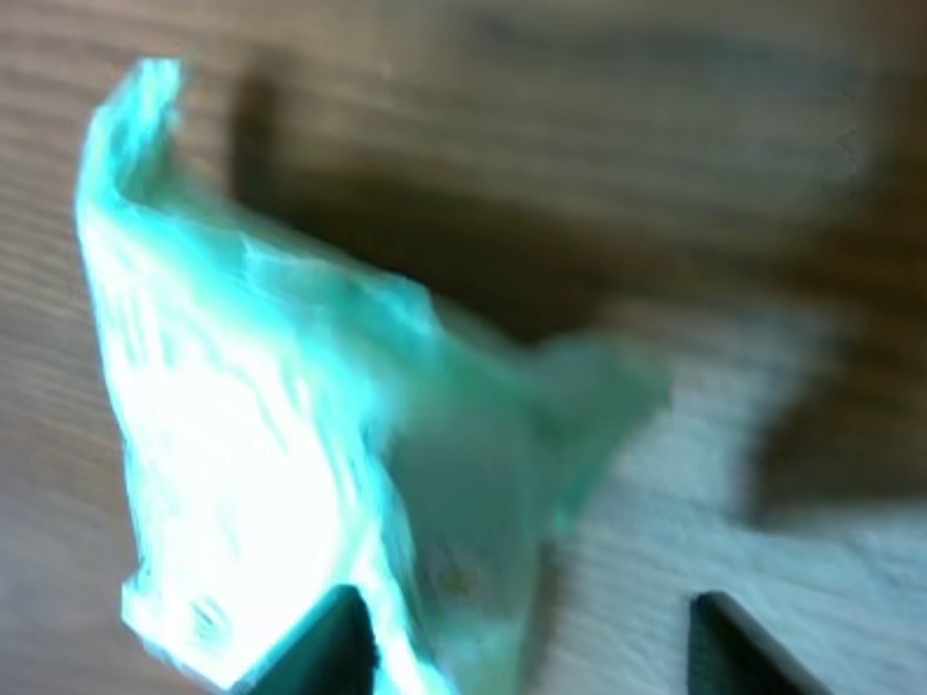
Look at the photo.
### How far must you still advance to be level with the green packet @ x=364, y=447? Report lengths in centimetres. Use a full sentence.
Ignoring sideways offset, the green packet @ x=364, y=447 is ahead of the fingertips along the tool axis by 0.7 centimetres.

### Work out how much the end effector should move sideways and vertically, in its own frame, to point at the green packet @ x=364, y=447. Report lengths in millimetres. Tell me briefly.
Shift 22 millimetres to the left and 22 millimetres up.

